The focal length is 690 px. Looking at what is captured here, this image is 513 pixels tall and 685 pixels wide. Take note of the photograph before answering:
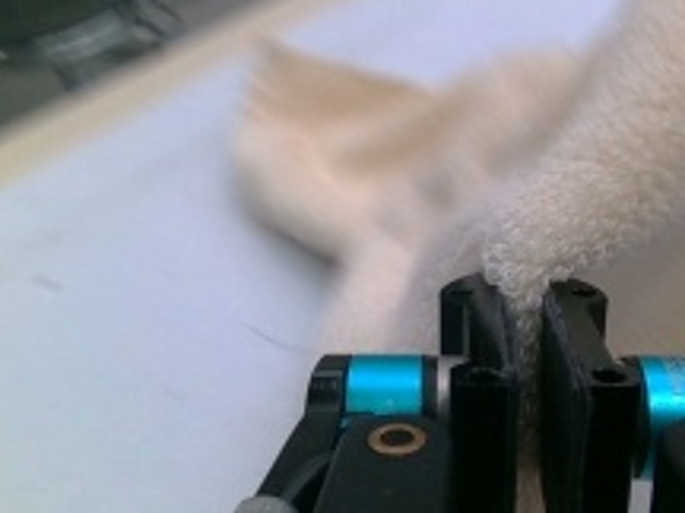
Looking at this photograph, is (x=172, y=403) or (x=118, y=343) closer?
(x=172, y=403)

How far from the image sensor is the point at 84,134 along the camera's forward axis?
44.1 centimetres

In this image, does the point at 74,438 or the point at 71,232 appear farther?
the point at 71,232

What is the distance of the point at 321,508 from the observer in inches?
2.41

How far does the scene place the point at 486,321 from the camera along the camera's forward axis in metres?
0.098

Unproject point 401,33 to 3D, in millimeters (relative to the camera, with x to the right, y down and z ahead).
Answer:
(42, -154, 484)

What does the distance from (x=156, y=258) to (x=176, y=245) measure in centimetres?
1.1

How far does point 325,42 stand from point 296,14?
5.2 centimetres

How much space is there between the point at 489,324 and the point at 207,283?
250 mm

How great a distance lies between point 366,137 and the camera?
1.171 ft

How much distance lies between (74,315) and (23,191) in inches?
4.34

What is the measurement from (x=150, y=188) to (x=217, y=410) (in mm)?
156

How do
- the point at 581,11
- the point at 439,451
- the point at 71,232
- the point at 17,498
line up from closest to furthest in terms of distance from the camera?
the point at 439,451, the point at 17,498, the point at 71,232, the point at 581,11

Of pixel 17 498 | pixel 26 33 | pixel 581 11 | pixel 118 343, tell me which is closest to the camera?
pixel 17 498

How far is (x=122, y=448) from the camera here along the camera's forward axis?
0.903 feet

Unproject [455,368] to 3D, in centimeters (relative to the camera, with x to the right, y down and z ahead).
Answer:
(1.4, 1.4, 8.5)

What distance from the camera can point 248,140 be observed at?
1.206 feet

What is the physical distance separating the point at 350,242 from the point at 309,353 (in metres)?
0.051

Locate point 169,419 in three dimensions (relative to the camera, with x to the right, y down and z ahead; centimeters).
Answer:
(-6.7, 6.5, 28.1)

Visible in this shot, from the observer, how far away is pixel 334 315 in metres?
0.276

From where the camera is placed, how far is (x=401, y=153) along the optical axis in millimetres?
348

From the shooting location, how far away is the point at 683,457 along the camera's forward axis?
6.3 cm

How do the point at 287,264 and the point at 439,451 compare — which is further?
the point at 287,264
